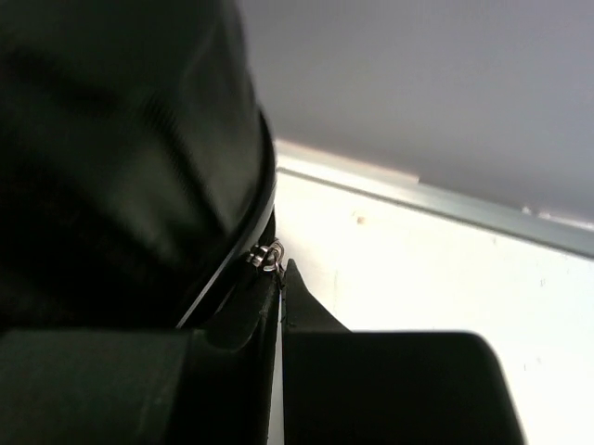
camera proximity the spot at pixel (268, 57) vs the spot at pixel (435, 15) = The spot at pixel (435, 15)
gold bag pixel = Not in frame
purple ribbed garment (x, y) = Not in view
